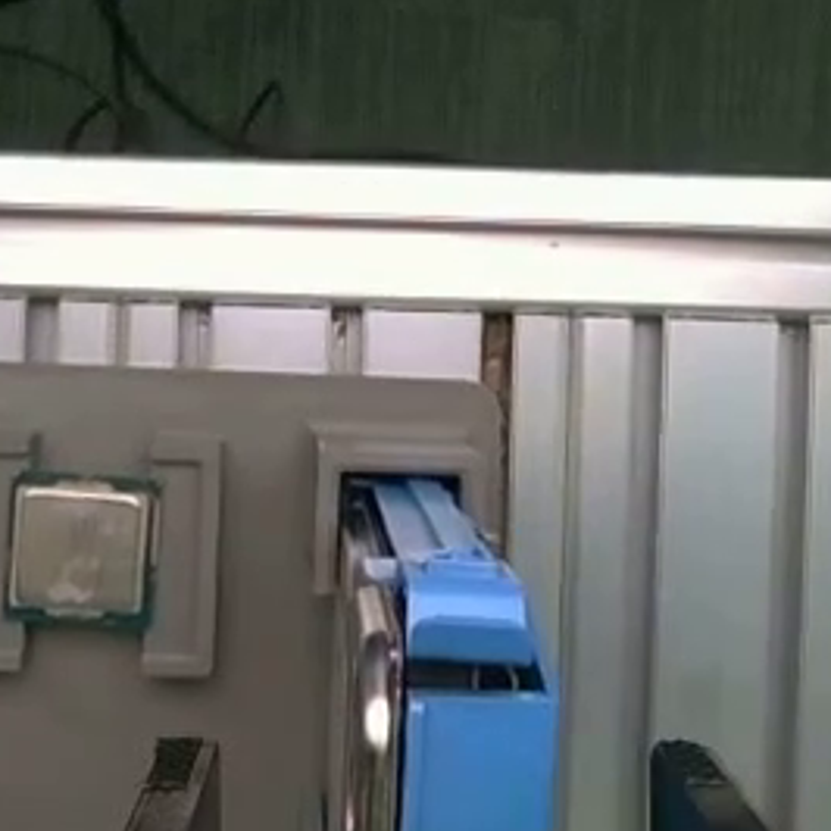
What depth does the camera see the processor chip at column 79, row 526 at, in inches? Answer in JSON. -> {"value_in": 12.0}
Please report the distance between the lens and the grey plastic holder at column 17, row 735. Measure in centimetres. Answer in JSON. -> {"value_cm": 31.4}
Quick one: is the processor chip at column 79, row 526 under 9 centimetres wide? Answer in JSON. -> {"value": true}
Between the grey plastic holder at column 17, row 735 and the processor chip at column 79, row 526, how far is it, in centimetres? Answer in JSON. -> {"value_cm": 5.9}
